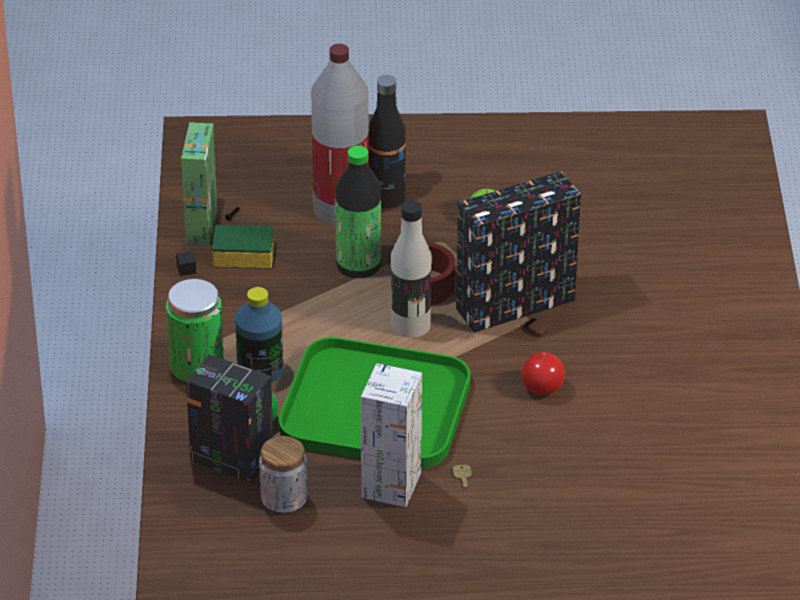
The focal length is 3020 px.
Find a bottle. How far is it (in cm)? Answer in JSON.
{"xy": [411, 276], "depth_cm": 449.0}
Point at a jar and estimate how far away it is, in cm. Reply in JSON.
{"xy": [193, 325], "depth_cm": 440.9}
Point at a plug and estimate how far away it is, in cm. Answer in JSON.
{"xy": [537, 327], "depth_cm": 457.2}
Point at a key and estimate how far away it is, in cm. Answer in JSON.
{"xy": [462, 473], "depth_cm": 434.4}
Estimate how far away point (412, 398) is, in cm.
419.3
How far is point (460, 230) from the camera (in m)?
4.51
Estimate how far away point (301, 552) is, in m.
4.23
